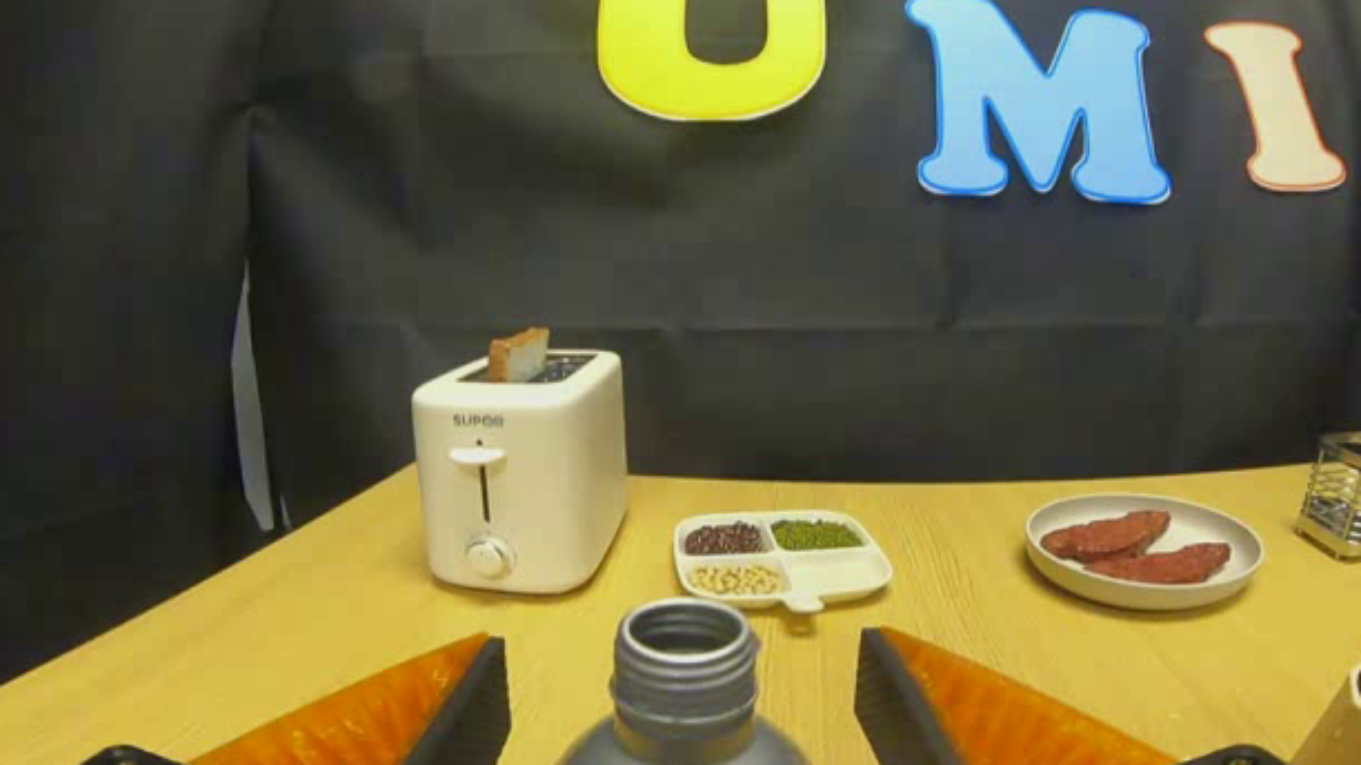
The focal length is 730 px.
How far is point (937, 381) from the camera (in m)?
0.76
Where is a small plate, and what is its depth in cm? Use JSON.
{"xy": [1195, 523], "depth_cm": 48.3}
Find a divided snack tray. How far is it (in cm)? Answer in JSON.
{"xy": [830, 572], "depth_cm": 49.1}
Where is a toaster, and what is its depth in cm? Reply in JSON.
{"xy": [523, 439], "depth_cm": 43.6}
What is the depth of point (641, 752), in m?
0.12
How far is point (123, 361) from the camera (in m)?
0.63
